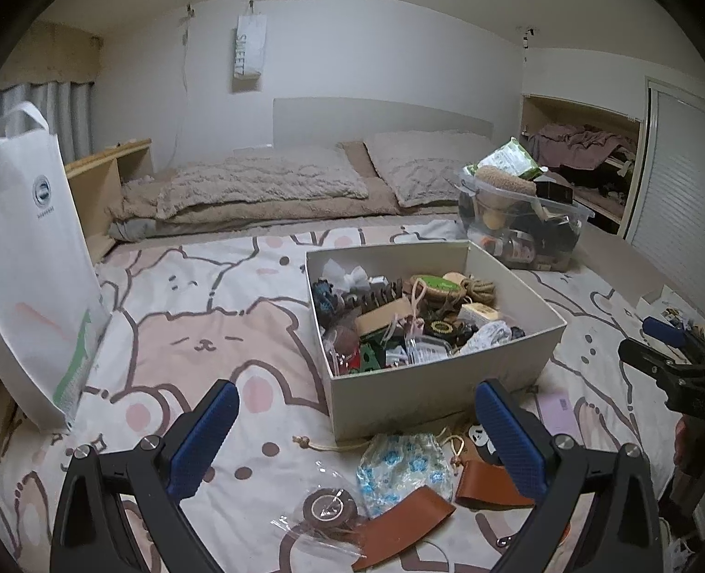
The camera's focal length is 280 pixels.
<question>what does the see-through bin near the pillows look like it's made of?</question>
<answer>it looks like it's made of clear plastic.</answer>
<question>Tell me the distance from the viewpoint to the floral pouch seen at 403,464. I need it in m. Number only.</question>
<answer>0.252</answer>
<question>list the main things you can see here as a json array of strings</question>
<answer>["bed with a cartoon animal print cover", "pillows", "open white box full of small items", "clear bin full of items", "large white bag", "small drawstring pouch", "brown strips", "round dark item in clear wrapping", "shelf with folded fabric", "black and blue gripper fingers"]</answer>
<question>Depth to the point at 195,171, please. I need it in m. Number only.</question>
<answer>0.724</answer>
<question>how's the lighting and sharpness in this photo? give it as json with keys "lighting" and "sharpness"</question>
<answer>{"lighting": "dim indoor light", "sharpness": "a bit soft"}</answer>
